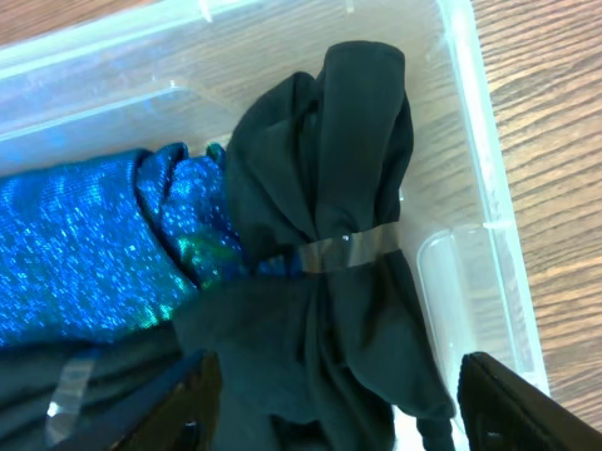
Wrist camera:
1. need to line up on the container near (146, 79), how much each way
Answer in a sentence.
That's 5 inches to the left and 2 inches up.
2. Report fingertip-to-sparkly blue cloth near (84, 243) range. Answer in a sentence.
It's 7 inches.
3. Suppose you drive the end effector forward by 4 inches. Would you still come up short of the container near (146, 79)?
Yes.
